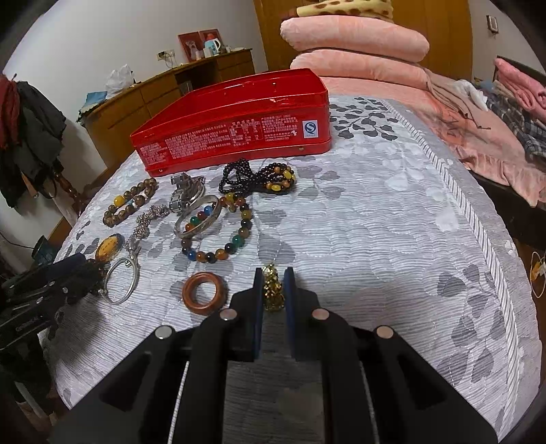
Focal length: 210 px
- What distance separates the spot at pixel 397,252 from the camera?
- Maybe 12.4 cm.
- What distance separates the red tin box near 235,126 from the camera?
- Maybe 19.8 cm.
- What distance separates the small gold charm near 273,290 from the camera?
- Maybe 10.9 cm.
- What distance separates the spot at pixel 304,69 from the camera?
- Maybe 31.1 cm.
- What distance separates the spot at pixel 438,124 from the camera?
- Maybe 49.8 cm.
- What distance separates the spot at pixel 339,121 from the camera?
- Maybe 26.9 cm.
